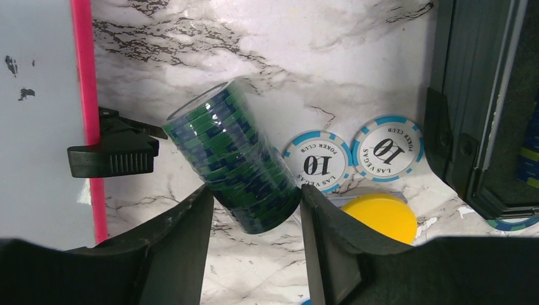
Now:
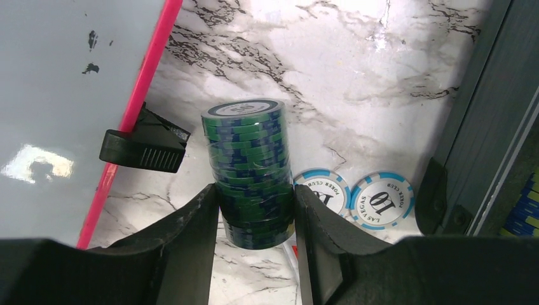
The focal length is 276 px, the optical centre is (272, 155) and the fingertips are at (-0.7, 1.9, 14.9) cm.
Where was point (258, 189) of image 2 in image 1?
[237, 175]
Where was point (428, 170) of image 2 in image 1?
[428, 102]
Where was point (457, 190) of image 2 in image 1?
[459, 116]
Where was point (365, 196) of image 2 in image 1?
[366, 148]
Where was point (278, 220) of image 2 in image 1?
[273, 198]
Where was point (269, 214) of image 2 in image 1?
[259, 195]
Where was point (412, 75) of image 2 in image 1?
out of view
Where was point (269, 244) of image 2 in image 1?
[273, 223]
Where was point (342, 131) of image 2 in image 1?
[320, 85]
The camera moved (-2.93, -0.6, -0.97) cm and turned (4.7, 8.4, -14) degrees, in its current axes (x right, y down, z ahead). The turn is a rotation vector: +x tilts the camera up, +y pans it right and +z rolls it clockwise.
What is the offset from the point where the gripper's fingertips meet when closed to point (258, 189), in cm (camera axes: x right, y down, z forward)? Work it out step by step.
In image 1: (237, 175)
Lens distortion: small
Without the rotation = (237, 175) rotated by (-4.7, -8.4, 14) degrees = (188, 184)
Parallax in x = 188 - 258 = -70 px
Pixels from centre = 188 - 272 = -84 px
Depth = (focal length × move right - pixels from centre × move ahead) / parallax = (276 × (-2.93) - (-84) × (-0.97)) / (-70) = (-808.68 - 81.48) / (-70) = -890.16 / (-70) = 12.7 cm
Right of the camera = (x - centre x) × depth / focal length = (258 - 272) × 12.7 / 276 = -0.6 cm
Down from the camera = (y - centre y) × depth / focal length = (189 - 155) × 12.7 / 276 = 1.6 cm
Offset = (right, down, depth) - fingertips = (-0.6, 1.6, 12.7) - (-0.7, 1.9, 14.9) = (0.1, -0.3, -2.2) cm
Would the fingertips close on that exact spot? no
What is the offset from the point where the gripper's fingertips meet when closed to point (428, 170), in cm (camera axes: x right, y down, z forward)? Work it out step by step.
In image 1: (428, 102)
Lens distortion: small
Without the rotation = (428, 102) rotated by (-4.7, -8.4, 14) degrees = (383, 159)
Parallax in x = 383 - 428 = -45 px
Pixels from centre = 383 - 272 = 111 px
Depth = (focal length × move right - pixels from centre × move ahead) / parallax = (276 × (-2.93) - 111 × (-0.97)) / (-45) = (-808.68 - (-107.67)) / (-45) = -701.01 / (-45) = 15.6 cm
Right of the camera = (x - centre x) × depth / focal length = (428 - 272) × 15.6 / 276 = 8.8 cm
Down from the camera = (y - centre y) × depth / focal length = (170 - 155) × 15.6 / 276 = 0.8 cm
Offset = (right, down, depth) - fingertips = (8.8, 0.8, 15.6) - (-0.7, 1.9, 14.9) = (9.5, -1.1, 0.7) cm
Would the fingertips close on that exact spot? no
